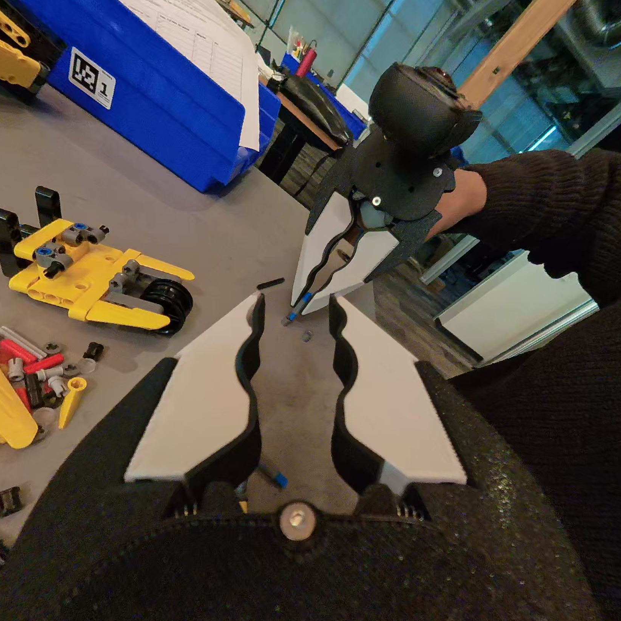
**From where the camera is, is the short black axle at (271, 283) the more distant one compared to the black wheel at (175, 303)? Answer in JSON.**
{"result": true}

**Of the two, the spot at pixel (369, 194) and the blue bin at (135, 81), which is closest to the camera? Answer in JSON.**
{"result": "spot at pixel (369, 194)"}

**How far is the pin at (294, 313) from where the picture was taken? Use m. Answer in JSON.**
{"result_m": 0.281}

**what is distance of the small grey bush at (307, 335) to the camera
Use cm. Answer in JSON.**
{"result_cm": 29.6}

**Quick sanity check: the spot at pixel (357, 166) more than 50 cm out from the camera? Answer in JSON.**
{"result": false}

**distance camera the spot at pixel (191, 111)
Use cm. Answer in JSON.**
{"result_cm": 30.3}

